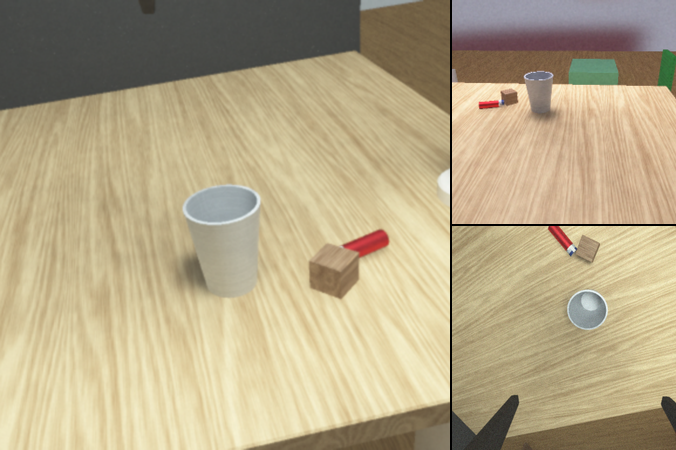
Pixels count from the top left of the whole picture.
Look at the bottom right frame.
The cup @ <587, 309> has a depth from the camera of 38.7 cm.
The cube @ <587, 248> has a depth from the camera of 30.3 cm.
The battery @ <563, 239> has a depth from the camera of 32.2 cm.
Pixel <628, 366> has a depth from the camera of 43.1 cm.
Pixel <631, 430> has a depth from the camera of 166.9 cm.
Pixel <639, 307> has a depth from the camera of 35.8 cm.
